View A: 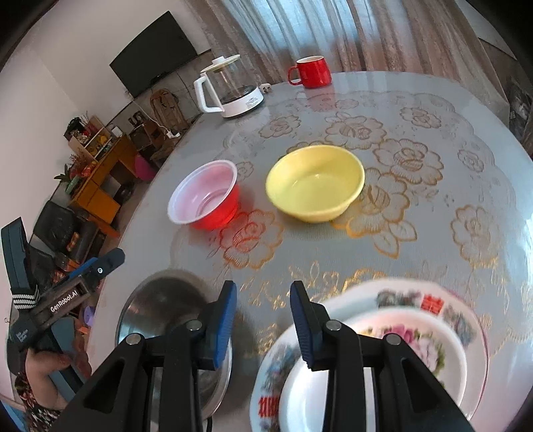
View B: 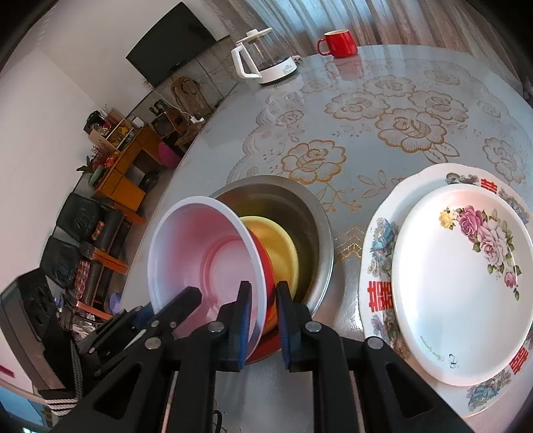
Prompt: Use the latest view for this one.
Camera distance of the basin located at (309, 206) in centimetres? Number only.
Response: 15.4

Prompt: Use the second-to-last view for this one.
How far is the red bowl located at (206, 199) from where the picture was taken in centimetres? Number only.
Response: 31.5

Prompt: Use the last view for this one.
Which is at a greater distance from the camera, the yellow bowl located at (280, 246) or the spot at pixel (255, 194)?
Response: spot at pixel (255, 194)

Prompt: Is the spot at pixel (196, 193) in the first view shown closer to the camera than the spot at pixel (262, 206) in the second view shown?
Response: No

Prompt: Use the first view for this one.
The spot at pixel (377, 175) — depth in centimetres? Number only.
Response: 23.5

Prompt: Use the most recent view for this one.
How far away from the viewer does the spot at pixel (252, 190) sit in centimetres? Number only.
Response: 20.2

